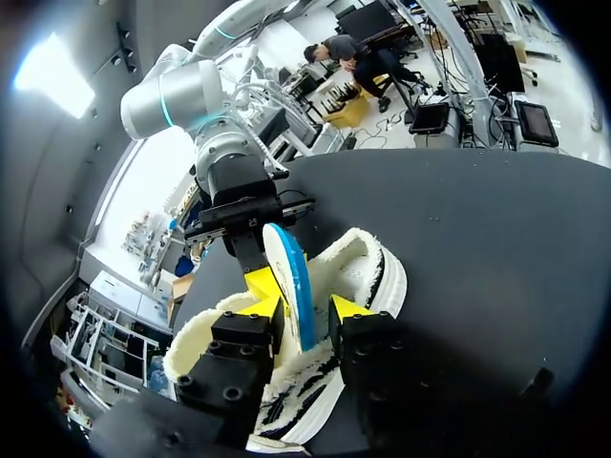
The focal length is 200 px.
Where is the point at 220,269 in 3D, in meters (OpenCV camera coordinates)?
(-0.212, 0.110, 0.450)

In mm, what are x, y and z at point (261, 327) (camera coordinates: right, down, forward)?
(-19, 43, 74)

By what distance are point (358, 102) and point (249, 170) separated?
226.0cm

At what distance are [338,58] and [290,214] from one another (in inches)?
84.39

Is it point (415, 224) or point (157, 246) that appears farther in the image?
point (157, 246)

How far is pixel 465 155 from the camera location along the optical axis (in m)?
0.16

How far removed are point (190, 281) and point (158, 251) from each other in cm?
329.5

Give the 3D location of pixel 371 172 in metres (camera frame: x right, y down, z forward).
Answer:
(0.086, -0.070, 0.256)

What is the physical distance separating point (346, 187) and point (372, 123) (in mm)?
1898

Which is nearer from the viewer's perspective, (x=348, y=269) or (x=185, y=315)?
(x=348, y=269)

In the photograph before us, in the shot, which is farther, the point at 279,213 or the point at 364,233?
the point at 279,213

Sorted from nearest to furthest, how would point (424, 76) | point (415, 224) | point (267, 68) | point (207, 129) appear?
1. point (415, 224)
2. point (207, 129)
3. point (267, 68)
4. point (424, 76)

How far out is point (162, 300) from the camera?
2.77m

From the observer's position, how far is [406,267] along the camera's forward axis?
15.9 centimetres

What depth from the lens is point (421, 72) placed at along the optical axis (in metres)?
1.67

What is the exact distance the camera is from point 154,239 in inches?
142.54

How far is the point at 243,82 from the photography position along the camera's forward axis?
3.477 feet

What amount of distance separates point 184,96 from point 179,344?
0.29 metres

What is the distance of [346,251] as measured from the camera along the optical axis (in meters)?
0.17

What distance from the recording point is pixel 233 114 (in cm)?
27.3

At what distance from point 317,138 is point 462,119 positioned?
121.2 cm

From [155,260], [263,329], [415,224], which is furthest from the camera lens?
[155,260]

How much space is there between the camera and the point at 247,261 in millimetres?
147
